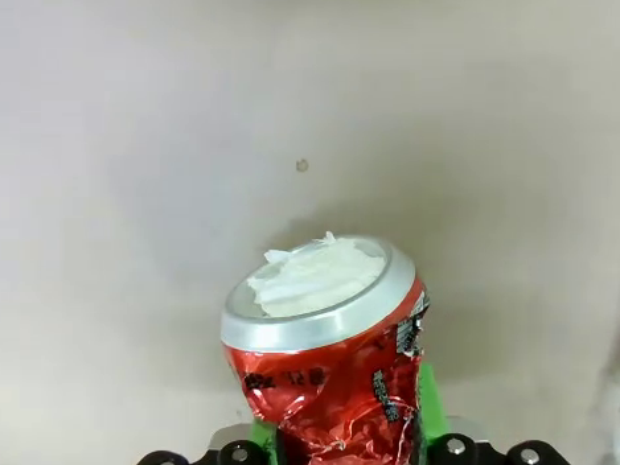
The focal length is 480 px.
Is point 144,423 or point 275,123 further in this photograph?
point 144,423

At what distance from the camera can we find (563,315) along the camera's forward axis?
0.522 feet

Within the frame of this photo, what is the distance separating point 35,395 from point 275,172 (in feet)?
0.462

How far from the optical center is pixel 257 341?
4.47 inches

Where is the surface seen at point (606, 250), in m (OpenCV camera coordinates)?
(0.107, 0.005, 0.151)

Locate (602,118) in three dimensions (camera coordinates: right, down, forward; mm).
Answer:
(97, -40, 137)

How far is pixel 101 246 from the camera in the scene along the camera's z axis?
0.153 metres

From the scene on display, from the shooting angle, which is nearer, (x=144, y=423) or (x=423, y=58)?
(x=423, y=58)

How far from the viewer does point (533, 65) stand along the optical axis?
133mm

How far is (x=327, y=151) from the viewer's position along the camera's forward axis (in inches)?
5.63

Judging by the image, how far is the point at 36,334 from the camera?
16.4 centimetres

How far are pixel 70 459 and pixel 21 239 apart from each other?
0.347 ft

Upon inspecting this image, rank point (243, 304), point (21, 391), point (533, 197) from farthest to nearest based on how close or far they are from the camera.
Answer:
point (21, 391), point (533, 197), point (243, 304)

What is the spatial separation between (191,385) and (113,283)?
0.048 metres

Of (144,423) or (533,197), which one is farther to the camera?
(144,423)

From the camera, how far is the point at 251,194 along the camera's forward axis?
0.147 m

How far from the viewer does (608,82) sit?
13.3 cm

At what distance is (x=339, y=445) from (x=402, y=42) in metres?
0.115

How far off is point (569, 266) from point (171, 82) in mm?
146

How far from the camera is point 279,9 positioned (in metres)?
0.130

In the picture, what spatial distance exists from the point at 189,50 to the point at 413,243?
0.092 m

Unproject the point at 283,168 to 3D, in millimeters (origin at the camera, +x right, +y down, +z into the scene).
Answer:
(-8, -19, 145)

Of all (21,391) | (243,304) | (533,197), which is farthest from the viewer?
(21,391)
